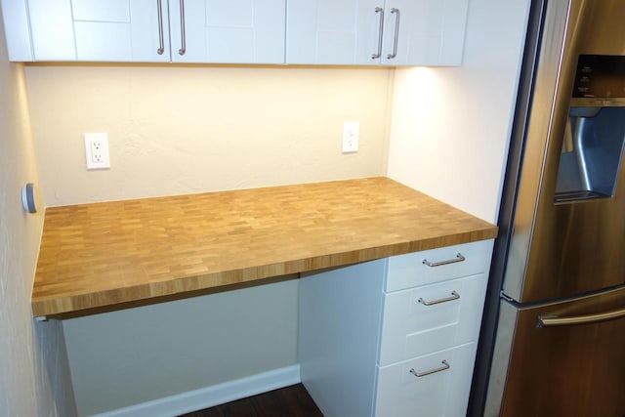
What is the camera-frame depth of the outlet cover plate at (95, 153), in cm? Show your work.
Opposite edges: (95, 132), (98, 169)
Real size across the view ≈ 11.9 cm
Size in pixels = √((98 − 95)² + (169 − 132)²) = 37 px
Focal length ≈ 490 px
Distance from the camera = focal length × real size / size in pixels = 490 × 11.9 / 37 = 157.6 cm
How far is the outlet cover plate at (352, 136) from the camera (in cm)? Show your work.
Opposite edges: (351, 122), (349, 153)
Real size across the view ≈ 12.5 cm
Size in pixels = √((351 − 349)² + (153 − 122)²) = 31 px
Distance from the camera = focal length × real size / size in pixels = 490 × 12.5 / 31 = 197.6 cm
